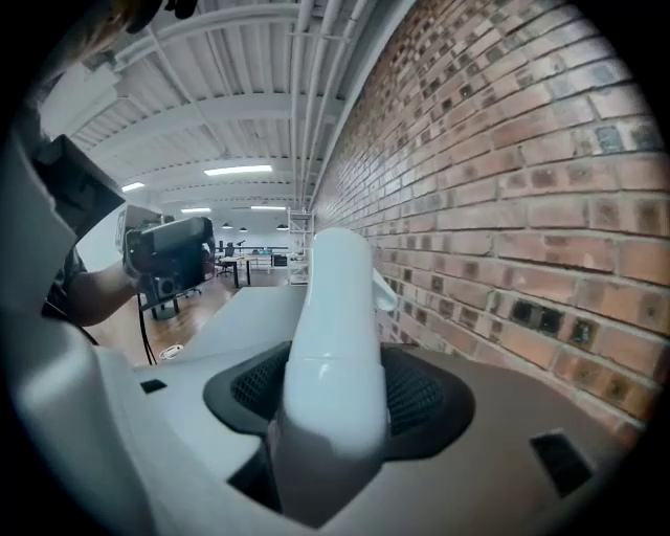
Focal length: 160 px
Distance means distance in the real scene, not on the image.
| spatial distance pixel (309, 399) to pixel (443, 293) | 460 millimeters. |
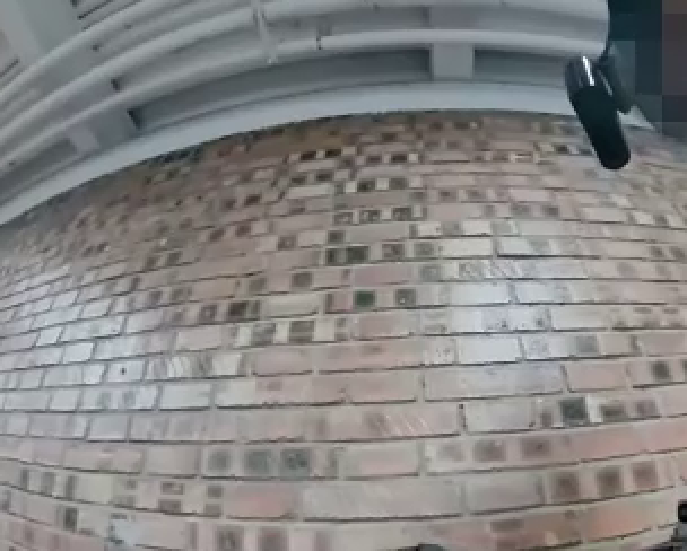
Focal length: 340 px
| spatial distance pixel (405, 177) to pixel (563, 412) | 681 millimeters. |
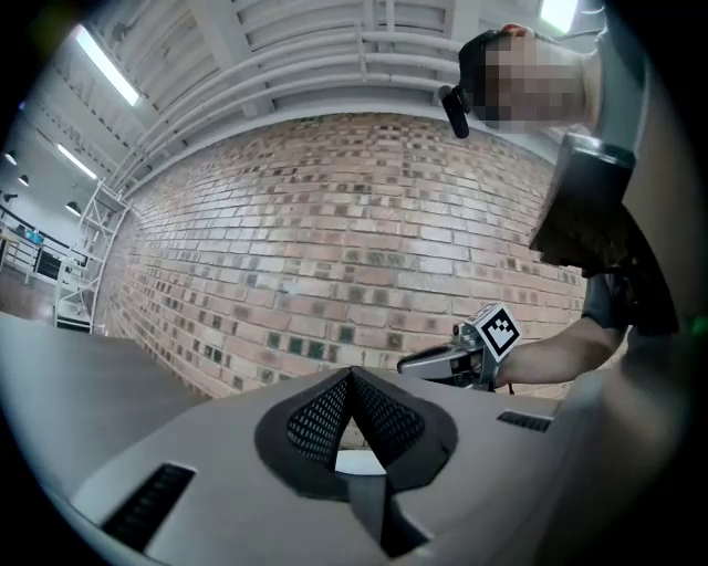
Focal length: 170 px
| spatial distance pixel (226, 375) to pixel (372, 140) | 1225 millimeters. |
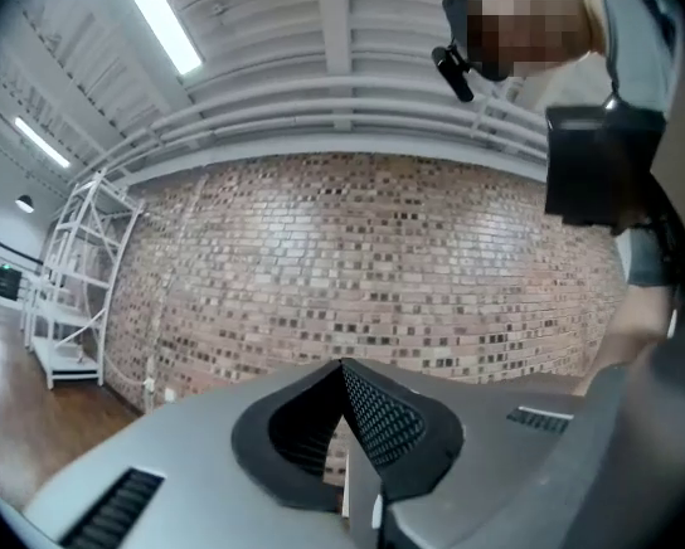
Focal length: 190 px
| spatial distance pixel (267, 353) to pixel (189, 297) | 732 millimeters. |
